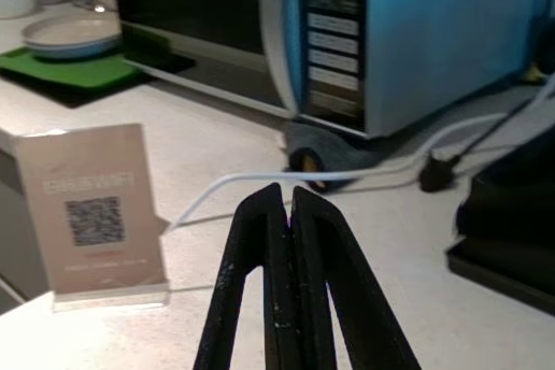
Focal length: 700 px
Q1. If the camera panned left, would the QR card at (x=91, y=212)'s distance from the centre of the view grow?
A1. no

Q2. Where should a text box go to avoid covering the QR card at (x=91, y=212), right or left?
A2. right

